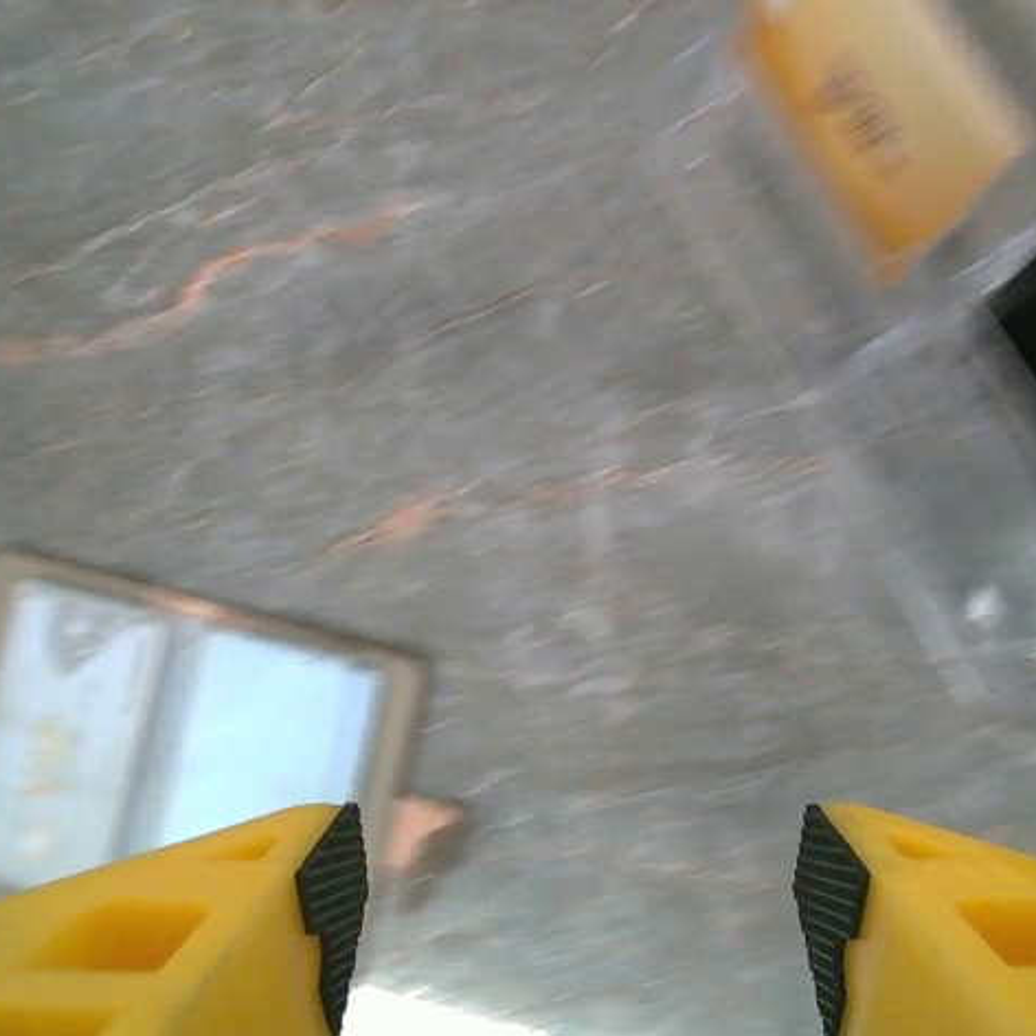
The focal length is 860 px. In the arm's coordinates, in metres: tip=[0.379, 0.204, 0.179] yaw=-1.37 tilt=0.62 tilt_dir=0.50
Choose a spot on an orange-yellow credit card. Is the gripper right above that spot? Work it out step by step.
Orange-yellow credit card: pixel (876, 119)
Spot straight below the gripper: (690, 712)
Gap right in the image ~ 0.051 m
Gap up in the image ~ 0.146 m
Image right, in the arm's axes = (cos(yaw), sin(yaw)) = (cos(-1.37), sin(-1.37)) = (0.199, -0.980)
Image up, in the arm's axes = (-sin(yaw), cos(yaw)) = (0.980, 0.199)
Move = gap right * image right + gap up * image up = 0.051 * (0.199, -0.980) + 0.146 * (0.980, 0.199) = (0.153, -0.021) m
Goal = tip + move = (0.379, 0.204) + (0.153, -0.021) = (0.532, 0.183) m
Distance to move = sqrt(0.153**2 + (-0.021)**2) = 0.154 m
Lined up (within 0.02 m)? 0.154 >= 0.02, so no
